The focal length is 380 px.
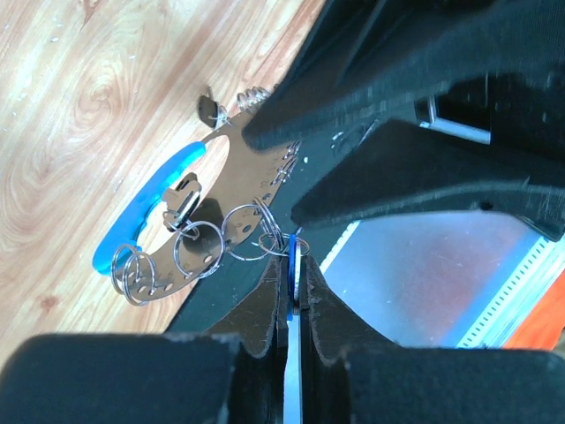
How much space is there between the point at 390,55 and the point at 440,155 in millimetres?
58

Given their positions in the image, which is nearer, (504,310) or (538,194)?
(538,194)

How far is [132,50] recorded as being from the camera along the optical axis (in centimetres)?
31.3

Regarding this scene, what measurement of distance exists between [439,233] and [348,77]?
0.445 meters

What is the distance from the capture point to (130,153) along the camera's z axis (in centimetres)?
34.2

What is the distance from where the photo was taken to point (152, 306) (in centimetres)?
40.5

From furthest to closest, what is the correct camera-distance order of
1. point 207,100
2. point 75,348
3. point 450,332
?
1. point 450,332
2. point 207,100
3. point 75,348

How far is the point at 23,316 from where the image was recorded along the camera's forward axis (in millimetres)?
361

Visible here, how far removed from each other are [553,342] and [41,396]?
1032mm

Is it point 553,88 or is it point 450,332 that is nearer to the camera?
point 553,88

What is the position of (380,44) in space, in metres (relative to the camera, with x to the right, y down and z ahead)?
(0.033, -0.056, 0.127)

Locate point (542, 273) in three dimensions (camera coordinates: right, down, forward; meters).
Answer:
(0.455, 0.107, 0.645)

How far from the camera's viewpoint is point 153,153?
1.145ft

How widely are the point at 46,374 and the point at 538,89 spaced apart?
0.507 ft

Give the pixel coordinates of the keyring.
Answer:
[147, 201]

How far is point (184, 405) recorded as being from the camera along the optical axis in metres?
0.029

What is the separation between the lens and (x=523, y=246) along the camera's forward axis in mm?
601

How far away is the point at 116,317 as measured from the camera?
0.395m
